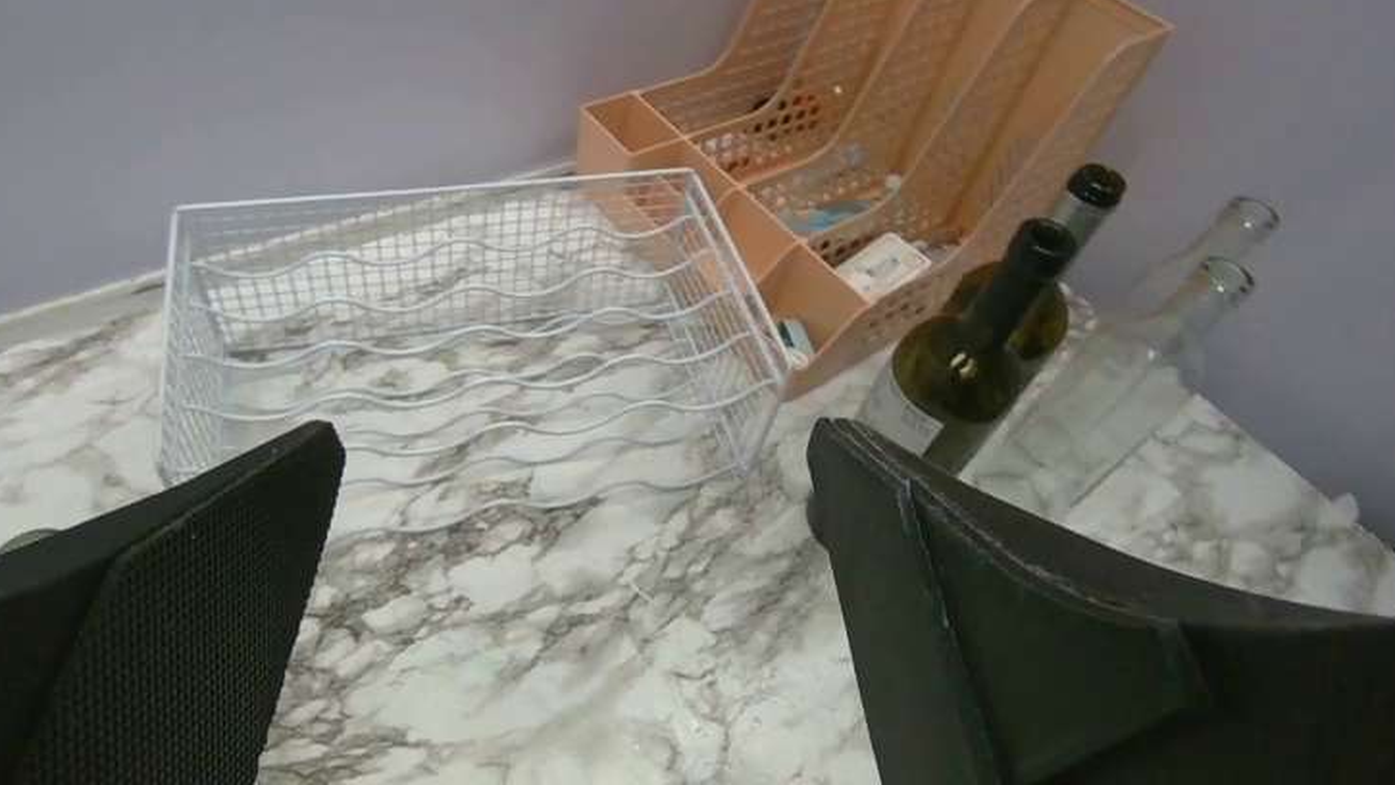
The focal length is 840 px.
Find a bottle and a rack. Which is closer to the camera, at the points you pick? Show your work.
Bottle: pixel (1132, 376), depth: about 52.1 cm
Rack: pixel (934, 20), depth: about 74.5 cm
Depths: 52.1 < 74.5
Answer: bottle
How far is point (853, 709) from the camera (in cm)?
53.7
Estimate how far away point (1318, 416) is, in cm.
74.3
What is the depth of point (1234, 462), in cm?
72.0
